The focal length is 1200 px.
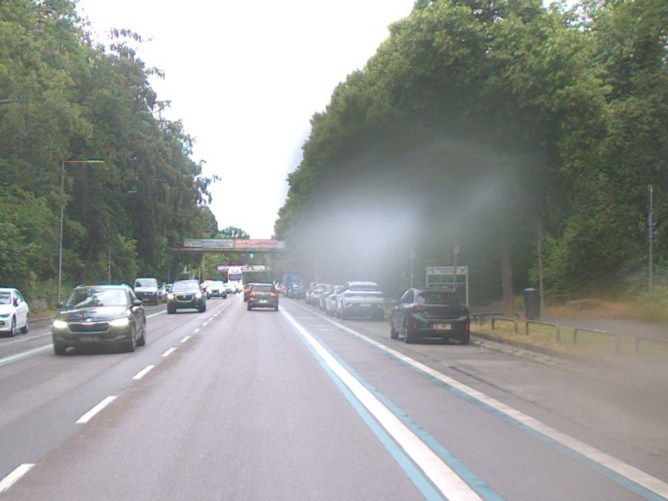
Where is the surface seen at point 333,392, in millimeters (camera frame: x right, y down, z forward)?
(-9, 1942, 17168)

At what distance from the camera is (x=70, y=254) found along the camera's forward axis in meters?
72.6

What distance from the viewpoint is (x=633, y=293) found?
1739 inches

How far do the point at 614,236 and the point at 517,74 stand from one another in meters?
17.0

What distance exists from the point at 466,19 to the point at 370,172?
48.5 feet

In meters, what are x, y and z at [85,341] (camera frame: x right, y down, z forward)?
(-5.53, 1.94, 26.45)

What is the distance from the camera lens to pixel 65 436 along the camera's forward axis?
11.6m

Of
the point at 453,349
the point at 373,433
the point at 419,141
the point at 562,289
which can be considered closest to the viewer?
the point at 373,433

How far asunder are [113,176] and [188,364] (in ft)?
175

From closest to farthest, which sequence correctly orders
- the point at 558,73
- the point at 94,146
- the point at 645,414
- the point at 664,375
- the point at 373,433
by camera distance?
the point at 373,433 < the point at 645,414 < the point at 664,375 < the point at 558,73 < the point at 94,146

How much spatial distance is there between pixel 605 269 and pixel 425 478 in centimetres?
4027

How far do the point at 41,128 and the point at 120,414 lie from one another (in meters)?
52.7

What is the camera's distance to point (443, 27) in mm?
33941

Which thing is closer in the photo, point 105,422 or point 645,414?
point 105,422

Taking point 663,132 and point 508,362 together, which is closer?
point 508,362

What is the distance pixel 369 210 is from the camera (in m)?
63.9

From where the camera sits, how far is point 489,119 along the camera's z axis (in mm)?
34444

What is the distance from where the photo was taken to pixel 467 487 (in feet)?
30.2

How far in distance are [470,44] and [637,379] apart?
16.9 m

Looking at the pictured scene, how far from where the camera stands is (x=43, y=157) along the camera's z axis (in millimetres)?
66357

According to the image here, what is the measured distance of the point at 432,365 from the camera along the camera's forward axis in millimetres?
23343

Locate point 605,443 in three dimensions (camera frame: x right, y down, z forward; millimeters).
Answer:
(2725, 1849, 12134)

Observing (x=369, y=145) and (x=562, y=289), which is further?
(x=562, y=289)
